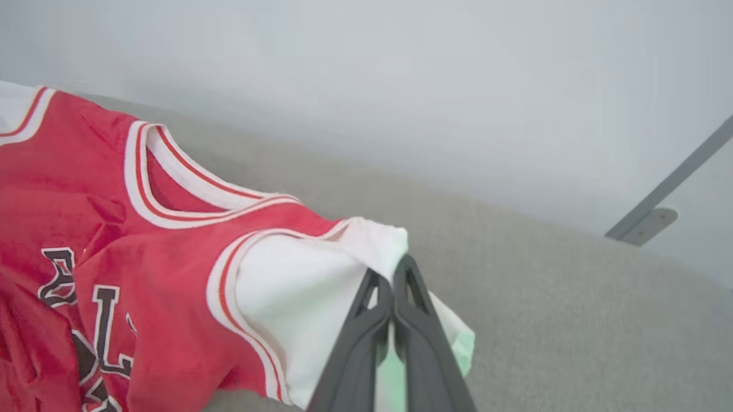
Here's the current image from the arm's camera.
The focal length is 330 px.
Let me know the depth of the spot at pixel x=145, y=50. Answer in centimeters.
Approximately 56.2 centimeters.
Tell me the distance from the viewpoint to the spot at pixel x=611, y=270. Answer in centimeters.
I'd estimate 36.1 centimeters.
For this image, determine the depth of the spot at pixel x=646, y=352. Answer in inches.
That's 12.0 inches.
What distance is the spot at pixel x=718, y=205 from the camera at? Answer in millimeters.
The depth is 485 millimeters.
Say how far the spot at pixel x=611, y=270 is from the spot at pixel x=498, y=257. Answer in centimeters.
~13.4 centimeters
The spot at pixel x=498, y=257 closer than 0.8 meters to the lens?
Yep.
